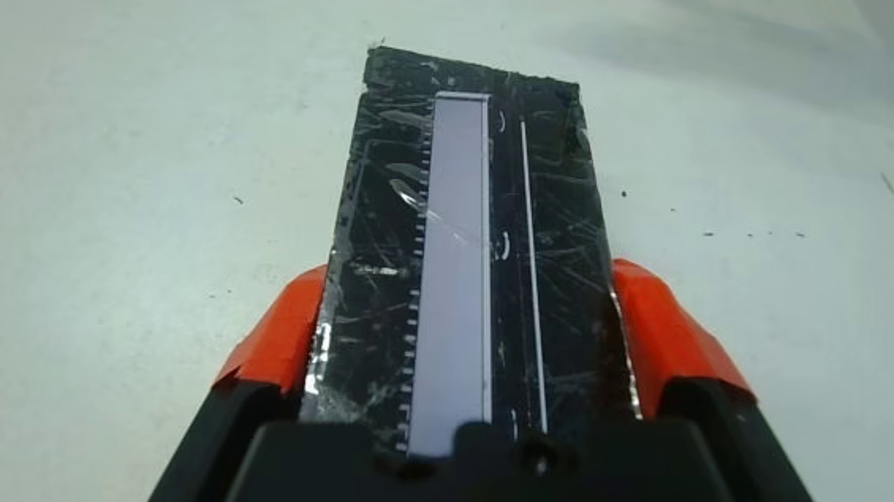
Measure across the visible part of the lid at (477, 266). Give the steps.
Physical span ≈ 6.5 cm
Edge pixels: (334, 239), (611, 292)
Span in the image = √((611 - 334)² + (292 - 239)²) = 282 px
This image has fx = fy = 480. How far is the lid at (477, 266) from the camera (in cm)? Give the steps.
Depth = focal length × physical span / span in the image = 480 × 6.5 / 282 = 11.1 cm
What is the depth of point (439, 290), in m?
0.10
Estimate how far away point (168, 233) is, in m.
0.14
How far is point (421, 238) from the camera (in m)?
0.11
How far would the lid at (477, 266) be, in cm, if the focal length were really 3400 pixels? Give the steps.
Depth = focal length × physical span / span in the image = 3400 × 6.5 / 282 = 78.4 cm
